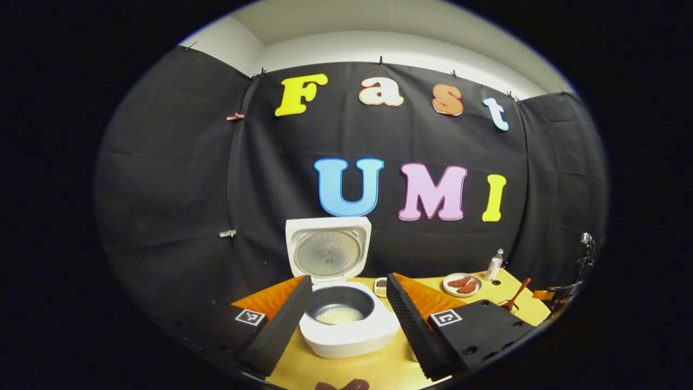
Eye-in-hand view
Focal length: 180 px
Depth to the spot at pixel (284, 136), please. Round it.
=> 31 inches
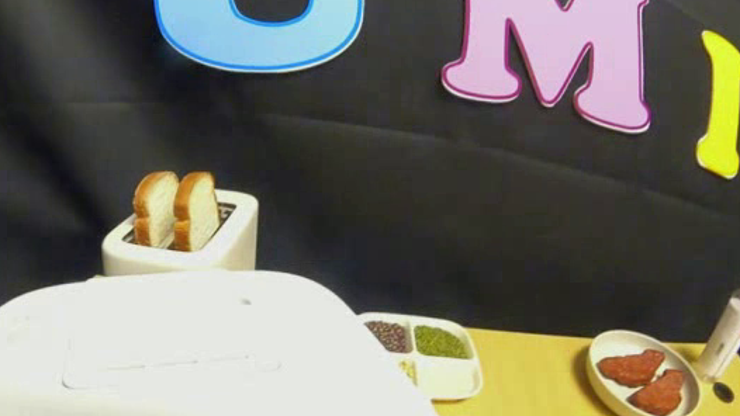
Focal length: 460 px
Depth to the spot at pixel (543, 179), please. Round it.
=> 24 inches
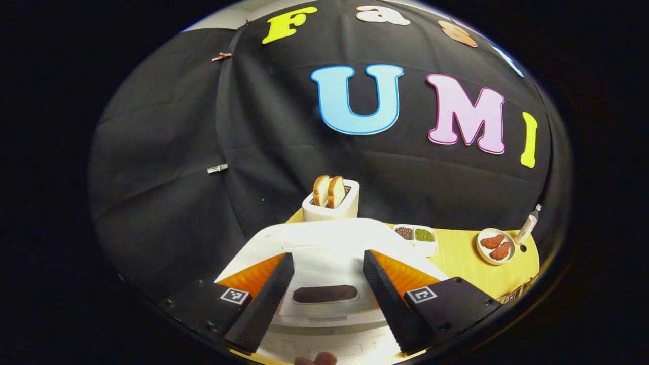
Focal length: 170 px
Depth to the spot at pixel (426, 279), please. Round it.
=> 3 inches
